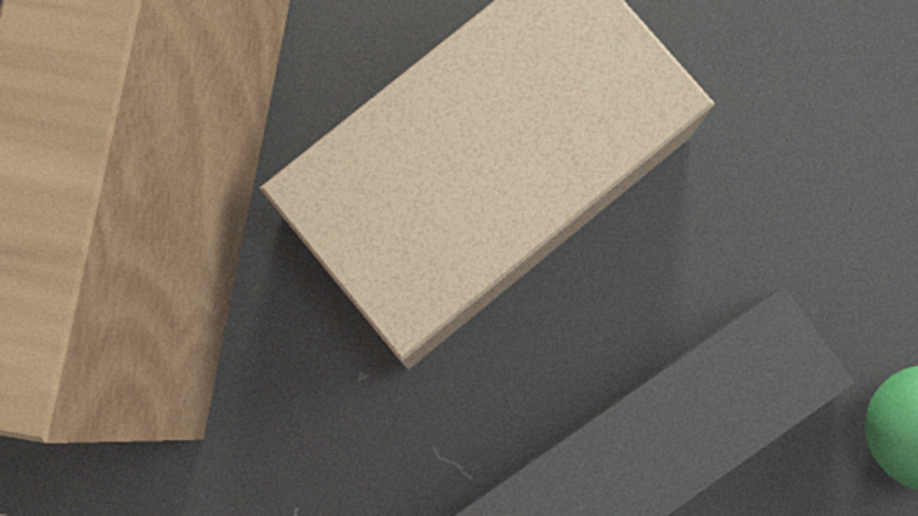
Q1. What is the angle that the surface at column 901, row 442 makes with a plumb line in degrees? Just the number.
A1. 41

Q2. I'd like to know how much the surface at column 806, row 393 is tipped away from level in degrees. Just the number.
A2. 0

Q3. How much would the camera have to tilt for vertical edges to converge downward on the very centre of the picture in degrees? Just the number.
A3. 8

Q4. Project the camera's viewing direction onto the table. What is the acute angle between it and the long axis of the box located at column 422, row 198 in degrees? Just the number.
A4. 55

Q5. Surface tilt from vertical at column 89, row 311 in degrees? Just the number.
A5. 0

